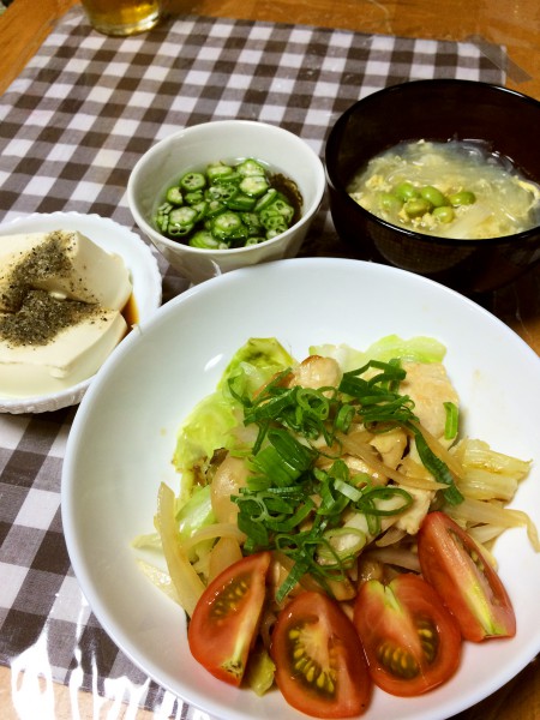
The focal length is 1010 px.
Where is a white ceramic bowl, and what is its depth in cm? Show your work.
Location: (214, 151)
Opposite edges: (130, 207), (322, 171)
Size in pixels = √((322 - 130)² + (207 - 171)²) = 195 px
True size ≈ 11.0 cm
Depth = focal length × true size / size in pixels = 1010 × 11.0 / 195 = 57.0 cm
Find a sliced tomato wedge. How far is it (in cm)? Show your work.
Location: (465, 580)
Opposite edges: (425, 517), (501, 636)
Size in pixels = √((501 - 425)² + (636 - 517)²) = 141 px
True size ≈ 5.8 cm
Depth = focal length × true size / size in pixels = 1010 × 5.8 / 141 = 41.5 cm
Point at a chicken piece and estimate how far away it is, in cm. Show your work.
Location: (429, 394)
Opposite edges: (419, 363), (442, 437)
Size in pixels = √((442 - 419)² + (437 - 363)²) = 77 px
True size ≈ 3.7 cm
Depth = focal length × true size / size in pixels = 1010 × 3.7 / 77 = 48.5 cm
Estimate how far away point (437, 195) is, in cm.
56.0
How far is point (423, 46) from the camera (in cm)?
75.7
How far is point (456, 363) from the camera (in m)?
0.501
